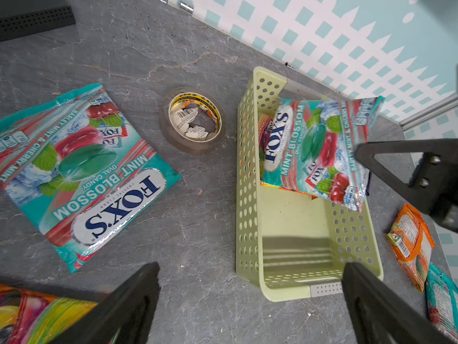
If I push the pale green basket @ (300, 237) from its right side, will it move away from the centre or toward the centre of the photo?
=> toward the centre
Which sideways direction, right or left, would bring the gripper nearer to the tape roll as the camera sees it?
=> left
Trimming one side off the image so that the teal candy bag @ (65, 154) stays in, which side goes, the left or right?
=> right
